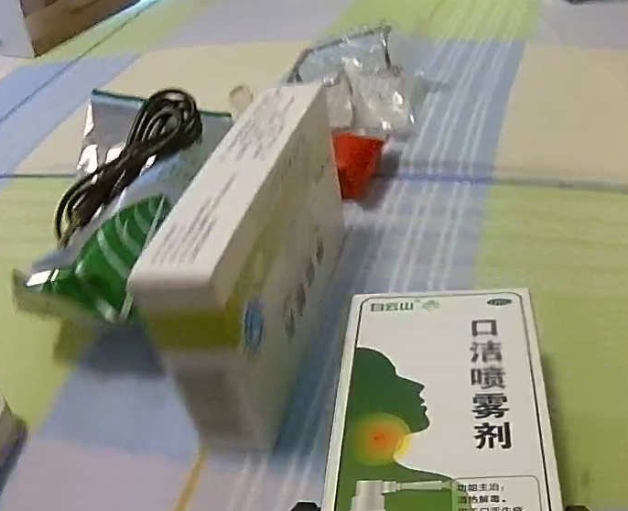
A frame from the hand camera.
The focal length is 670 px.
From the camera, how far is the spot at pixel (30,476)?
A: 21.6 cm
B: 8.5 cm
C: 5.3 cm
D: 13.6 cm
A

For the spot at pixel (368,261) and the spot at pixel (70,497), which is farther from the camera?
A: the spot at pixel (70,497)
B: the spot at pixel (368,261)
B

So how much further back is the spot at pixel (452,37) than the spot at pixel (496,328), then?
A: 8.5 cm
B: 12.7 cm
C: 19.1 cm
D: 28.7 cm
D

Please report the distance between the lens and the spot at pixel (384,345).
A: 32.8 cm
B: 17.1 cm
B

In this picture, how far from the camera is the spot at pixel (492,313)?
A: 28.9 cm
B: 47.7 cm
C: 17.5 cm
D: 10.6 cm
C

